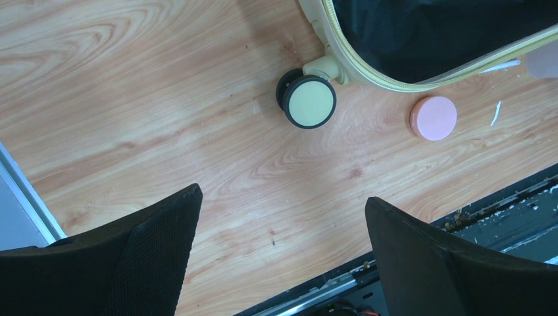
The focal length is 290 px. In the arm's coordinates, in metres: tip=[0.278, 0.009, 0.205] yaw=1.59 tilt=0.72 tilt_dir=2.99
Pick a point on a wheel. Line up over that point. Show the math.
Wheel: pixel (304, 92)
Going straight down, the gripper lands at: (261, 148)
Gap right in the picture: about 0.039 m
Gap up in the picture: about 0.062 m
Picture right, in the arm's axes = (cos(yaw), sin(yaw)) = (cos(1.59), sin(1.59)) = (-0.019, 1.000)
Picture up, in the arm's axes = (-sin(yaw), cos(yaw)) = (-1.000, -0.019)
Move = gap right * picture right + gap up * picture up = 0.039 * (-0.019, 1.000) + 0.062 * (-1.000, -0.019) = (-0.063, 0.038) m
Goal = tip + move = (0.278, 0.009) + (-0.063, 0.038) = (0.215, 0.047) m
Distance to move = sqrt((-0.063)^2 + 0.038^2) = 0.074 m
Lined up already (within 0.02 m)? 0.074 >= 0.02, so no
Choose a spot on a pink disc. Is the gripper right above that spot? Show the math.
Pink disc: pixel (435, 111)
Going straight down, the gripper lands at: (261, 148)
Gap right in the picture: about 0.211 m
Gap up in the picture: about 0.048 m
Picture right, in the arm's axes = (cos(yaw), sin(yaw)) = (cos(1.59), sin(1.59)) = (-0.019, 1.000)
Picture up, in the arm's axes = (-sin(yaw), cos(yaw)) = (-1.000, -0.019)
Move = gap right * picture right + gap up * picture up = 0.211 * (-0.019, 1.000) + 0.048 * (-1.000, -0.019) = (-0.052, 0.210) m
Goal = tip + move = (0.278, 0.009) + (-0.052, 0.210) = (0.226, 0.219) m
Distance to move = sqrt((-0.052)^2 + 0.210^2) = 0.216 m
Lined up (within 0.02 m)? 0.216 >= 0.02, so no
